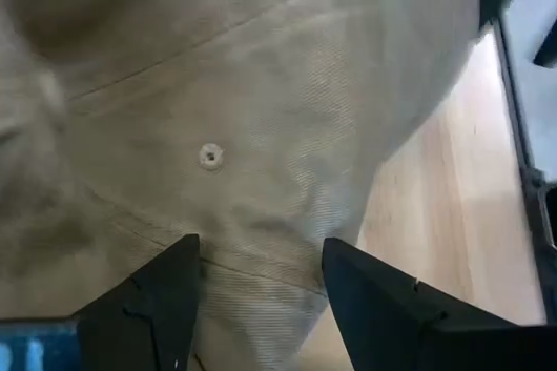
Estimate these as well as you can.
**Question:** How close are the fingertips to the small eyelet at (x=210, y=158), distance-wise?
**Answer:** 3.9 cm.

